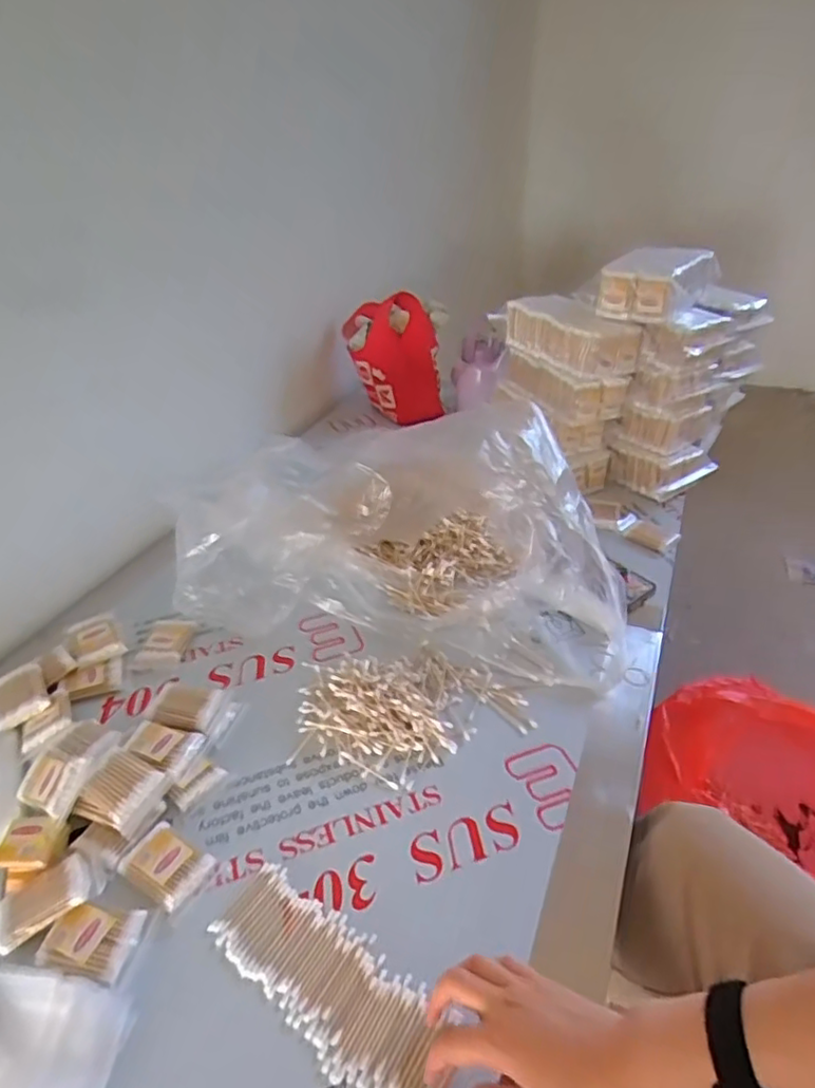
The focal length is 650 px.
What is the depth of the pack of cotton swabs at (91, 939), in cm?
55.4
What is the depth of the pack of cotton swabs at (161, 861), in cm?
60.8
